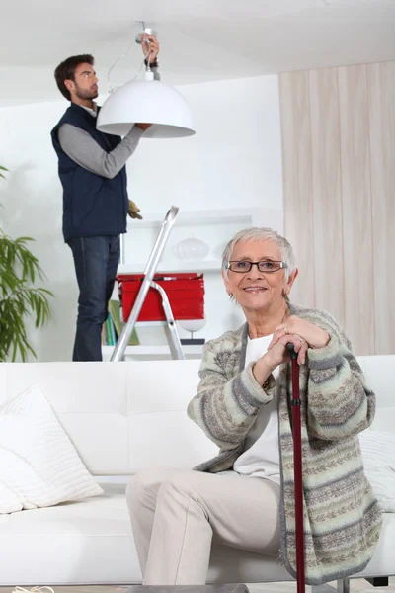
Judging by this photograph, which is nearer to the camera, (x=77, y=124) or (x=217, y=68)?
(x=77, y=124)

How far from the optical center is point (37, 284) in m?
6.12

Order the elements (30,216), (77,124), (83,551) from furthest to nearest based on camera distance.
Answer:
(30,216), (77,124), (83,551)

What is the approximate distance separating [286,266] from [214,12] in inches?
110

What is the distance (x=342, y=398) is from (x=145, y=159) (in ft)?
14.5

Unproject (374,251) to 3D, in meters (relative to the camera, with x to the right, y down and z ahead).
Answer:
(1.21, -0.31, 5.51)

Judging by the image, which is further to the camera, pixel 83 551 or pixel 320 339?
pixel 83 551

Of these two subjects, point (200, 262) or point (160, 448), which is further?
point (200, 262)

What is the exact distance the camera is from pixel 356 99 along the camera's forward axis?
18.2 feet

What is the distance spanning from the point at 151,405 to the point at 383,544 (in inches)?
36.4

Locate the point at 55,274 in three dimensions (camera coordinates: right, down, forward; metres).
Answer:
(-1.07, -0.17, 6.10)

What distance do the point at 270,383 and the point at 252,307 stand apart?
0.77ft

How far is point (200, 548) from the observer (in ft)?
5.65

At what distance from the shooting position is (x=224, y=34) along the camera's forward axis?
475 cm

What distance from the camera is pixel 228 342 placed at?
2.04 m

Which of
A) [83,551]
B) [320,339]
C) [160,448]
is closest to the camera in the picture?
[320,339]

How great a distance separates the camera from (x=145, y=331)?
515 centimetres

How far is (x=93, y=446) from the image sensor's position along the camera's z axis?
2.65 m

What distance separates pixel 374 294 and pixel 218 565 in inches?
150

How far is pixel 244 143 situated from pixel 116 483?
339cm

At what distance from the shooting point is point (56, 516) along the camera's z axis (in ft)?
7.55

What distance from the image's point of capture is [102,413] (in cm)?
267

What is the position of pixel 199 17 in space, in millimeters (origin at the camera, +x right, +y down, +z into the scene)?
(14, -1540, 4469)
